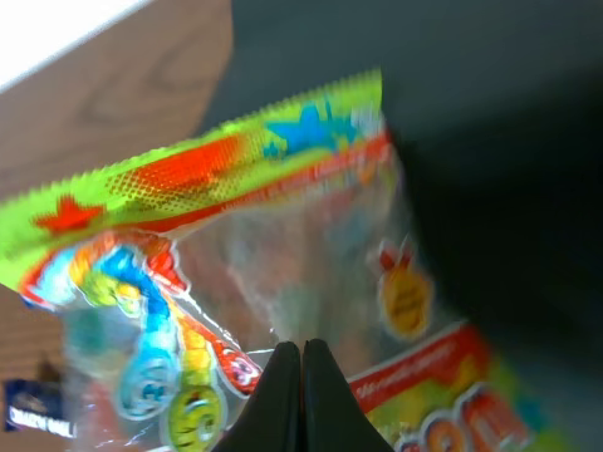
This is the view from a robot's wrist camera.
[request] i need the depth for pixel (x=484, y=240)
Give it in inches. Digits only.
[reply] 7.9
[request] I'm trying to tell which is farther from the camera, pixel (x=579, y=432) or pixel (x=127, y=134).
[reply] pixel (x=127, y=134)
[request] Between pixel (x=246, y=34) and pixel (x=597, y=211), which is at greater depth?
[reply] pixel (x=246, y=34)
